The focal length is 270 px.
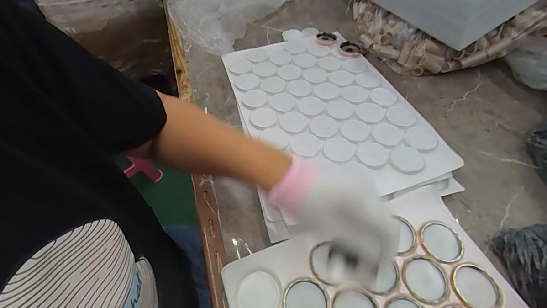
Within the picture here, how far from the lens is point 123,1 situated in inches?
48.10

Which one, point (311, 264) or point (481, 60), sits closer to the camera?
point (311, 264)

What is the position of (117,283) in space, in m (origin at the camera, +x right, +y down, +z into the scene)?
(-0.124, 0.103, 0.213)

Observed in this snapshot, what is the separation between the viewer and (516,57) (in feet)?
1.841

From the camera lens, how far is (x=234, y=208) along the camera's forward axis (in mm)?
416

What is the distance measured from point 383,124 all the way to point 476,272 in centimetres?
26.0

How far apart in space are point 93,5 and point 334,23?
1.081 metres

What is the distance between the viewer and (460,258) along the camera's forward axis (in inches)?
12.78

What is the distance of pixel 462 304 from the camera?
11.71 inches

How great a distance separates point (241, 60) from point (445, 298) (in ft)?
1.840

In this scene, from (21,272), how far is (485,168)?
0.585 meters

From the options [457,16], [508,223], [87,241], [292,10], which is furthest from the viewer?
[292,10]

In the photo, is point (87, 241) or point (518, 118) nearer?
point (87, 241)

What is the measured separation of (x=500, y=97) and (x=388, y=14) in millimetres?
302

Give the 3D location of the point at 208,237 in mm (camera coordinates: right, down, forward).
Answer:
(-93, 120, 385)

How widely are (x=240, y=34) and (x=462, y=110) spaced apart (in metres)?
0.550

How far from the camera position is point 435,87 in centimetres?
57.5

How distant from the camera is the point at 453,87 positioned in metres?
0.566

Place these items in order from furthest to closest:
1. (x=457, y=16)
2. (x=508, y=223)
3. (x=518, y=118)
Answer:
(x=518, y=118) > (x=457, y=16) > (x=508, y=223)

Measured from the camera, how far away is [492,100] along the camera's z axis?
54.2 centimetres

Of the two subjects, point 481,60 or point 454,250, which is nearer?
point 454,250

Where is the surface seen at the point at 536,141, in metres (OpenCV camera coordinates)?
(0.441, -0.021, 0.449)

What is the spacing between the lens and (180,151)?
0.330 m
